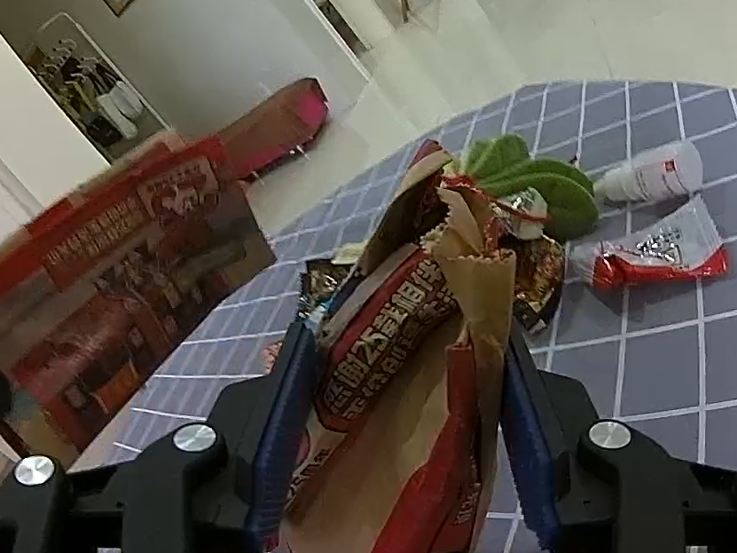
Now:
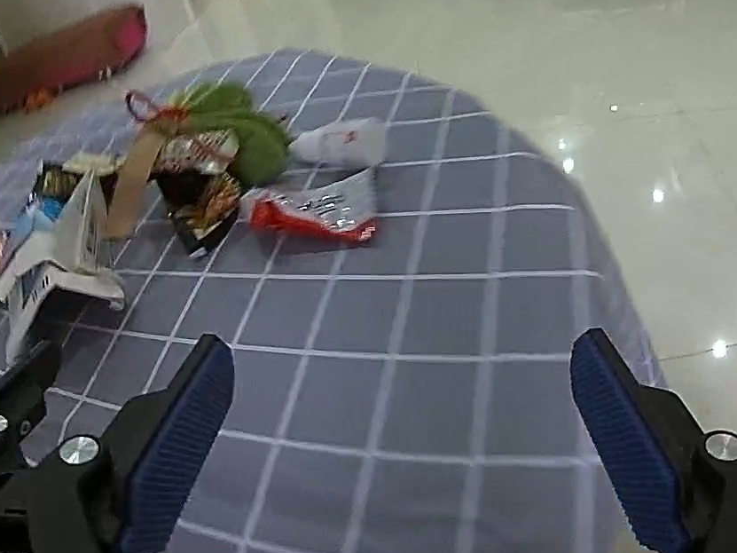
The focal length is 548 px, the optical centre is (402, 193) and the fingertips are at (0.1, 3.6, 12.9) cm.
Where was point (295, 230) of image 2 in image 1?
[645, 279]
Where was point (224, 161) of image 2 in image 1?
[539, 222]
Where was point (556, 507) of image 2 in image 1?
out of view
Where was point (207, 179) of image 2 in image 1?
[524, 246]
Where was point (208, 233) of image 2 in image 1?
[545, 303]
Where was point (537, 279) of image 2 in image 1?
out of view
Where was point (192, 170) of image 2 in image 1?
[508, 240]
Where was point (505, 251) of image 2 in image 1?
out of view
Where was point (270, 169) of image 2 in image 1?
[584, 218]
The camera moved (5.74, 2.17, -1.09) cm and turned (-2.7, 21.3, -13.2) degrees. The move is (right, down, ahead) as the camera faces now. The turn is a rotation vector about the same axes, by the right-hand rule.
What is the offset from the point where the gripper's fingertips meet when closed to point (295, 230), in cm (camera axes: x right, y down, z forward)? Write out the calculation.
Match in image 1: (645, 279)
Lens distortion: too large to triangulate
Estimated depth ≈ 24.4 cm
Right of the camera = (x − centre x) × depth / focal length = (295 − 402) × 24.4 / 548 = -4.8 cm
Down from the camera = (y − centre y) × depth / focal length = (230 − 193) × 24.4 / 548 = 1.6 cm
Offset = (right, down, depth) − fingertips = (-4.8, 1.6, 24.4) − (0.1, 3.6, 12.9) = (-4.9, -2.0, 11.5) cm
Between the fingers? no
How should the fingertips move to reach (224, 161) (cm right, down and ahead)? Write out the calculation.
Match in image 1: (539, 222)
Lens distortion: too large to triangulate
Estimated depth ≈ 26.6 cm
Right of the camera ≈ -9.0 cm
Down from the camera ≈ -1.7 cm
Offset = (right, down, depth) − fingertips = (-9.0, -1.7, 26.6) − (0.1, 3.6, 12.9) = (-9.1, -5.3, 13.7) cm
Between the fingers? no
